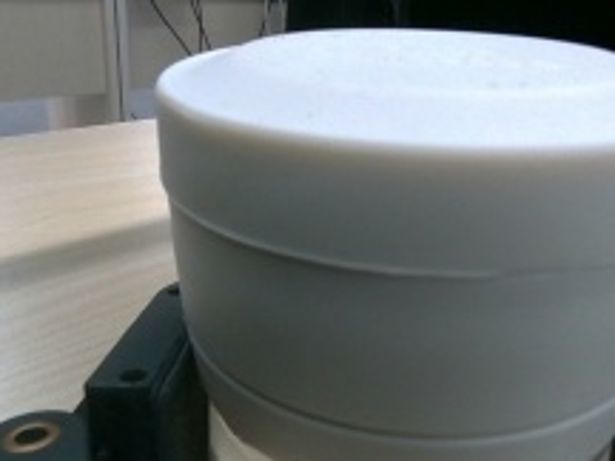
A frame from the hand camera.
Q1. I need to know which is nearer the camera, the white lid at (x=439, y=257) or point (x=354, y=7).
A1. Of the white lid at (x=439, y=257) and point (x=354, y=7), the shallower in depth is the white lid at (x=439, y=257).

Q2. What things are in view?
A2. A white round container with a lid, a wood-look tabletop, black gripper parts and some dark cables in the background.

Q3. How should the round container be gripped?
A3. Gently, around its sides

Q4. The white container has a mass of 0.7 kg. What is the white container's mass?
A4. 0.7 kg

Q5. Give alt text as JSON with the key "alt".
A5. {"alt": "Close-up of a white lidded container on a light wood-look table, with black gripper parts at lower left"}

